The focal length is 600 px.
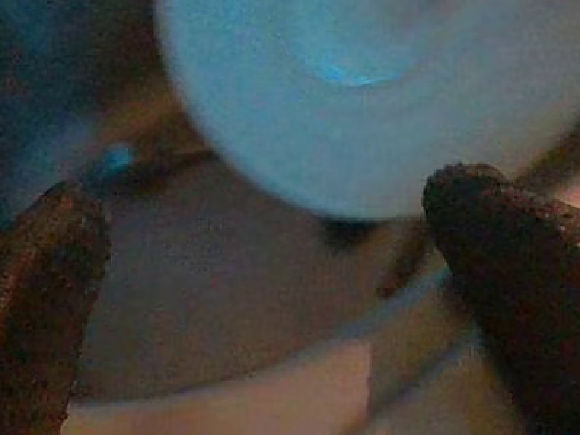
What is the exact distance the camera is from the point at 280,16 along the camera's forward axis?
0.745ft

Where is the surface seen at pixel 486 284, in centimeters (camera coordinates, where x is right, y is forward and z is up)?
(2.9, 9.1, -1.0)

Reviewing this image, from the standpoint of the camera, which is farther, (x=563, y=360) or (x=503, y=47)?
(x=503, y=47)

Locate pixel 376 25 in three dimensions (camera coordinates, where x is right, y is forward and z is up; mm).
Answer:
(35, 236, 77)

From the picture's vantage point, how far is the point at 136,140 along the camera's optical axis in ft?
1.426

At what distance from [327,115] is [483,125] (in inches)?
2.39

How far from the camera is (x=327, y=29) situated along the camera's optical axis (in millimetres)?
234

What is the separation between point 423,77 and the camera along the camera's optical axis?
241mm

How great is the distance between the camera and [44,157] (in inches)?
16.02

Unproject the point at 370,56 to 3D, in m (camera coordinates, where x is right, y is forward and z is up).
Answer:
(0.033, 0.240, 0.066)

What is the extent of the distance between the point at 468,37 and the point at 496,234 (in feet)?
0.554

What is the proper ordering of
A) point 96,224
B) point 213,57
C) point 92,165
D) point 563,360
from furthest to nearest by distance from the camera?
point 92,165 → point 213,57 → point 96,224 → point 563,360

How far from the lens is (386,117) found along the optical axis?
243mm

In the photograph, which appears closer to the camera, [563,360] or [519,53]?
[563,360]

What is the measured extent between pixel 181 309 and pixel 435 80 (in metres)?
0.202

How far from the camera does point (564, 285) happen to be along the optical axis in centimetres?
7.4

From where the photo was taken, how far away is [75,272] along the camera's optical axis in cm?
8.6

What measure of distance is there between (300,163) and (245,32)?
0.055 meters

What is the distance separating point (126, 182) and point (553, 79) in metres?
0.293

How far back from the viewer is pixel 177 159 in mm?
427

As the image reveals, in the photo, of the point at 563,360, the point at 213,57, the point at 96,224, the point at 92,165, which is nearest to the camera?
the point at 563,360

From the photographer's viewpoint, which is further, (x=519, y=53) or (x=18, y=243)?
(x=519, y=53)

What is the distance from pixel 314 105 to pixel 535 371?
0.174m
